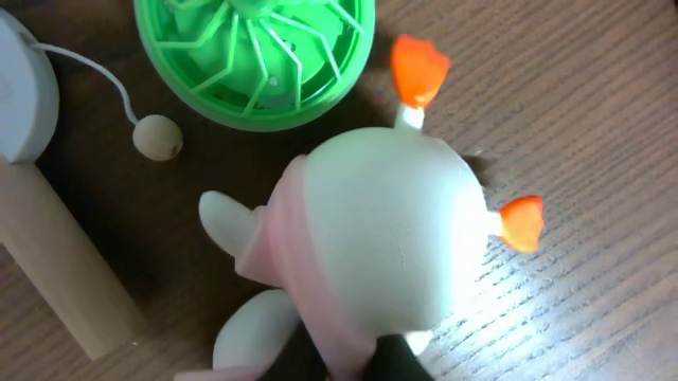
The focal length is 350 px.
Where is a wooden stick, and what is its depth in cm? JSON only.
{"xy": [58, 270], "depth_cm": 8.7}
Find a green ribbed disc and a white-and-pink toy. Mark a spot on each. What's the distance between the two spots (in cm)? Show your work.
Green ribbed disc: pixel (254, 48), depth ≈ 7.3 cm
White-and-pink toy: pixel (392, 254), depth ≈ 6.6 cm
Gap across the image ≈ 5.1 cm
Depth gap = 7.3 - 6.6 = 0.7 cm
Straight-line distance = sqrt(gap across the image^2 + depth gap^2) = sqrt(5.1^2 + 0.7^2) = 5.1 cm
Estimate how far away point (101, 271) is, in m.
0.09
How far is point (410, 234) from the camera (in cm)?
6.6
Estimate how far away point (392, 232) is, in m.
0.07
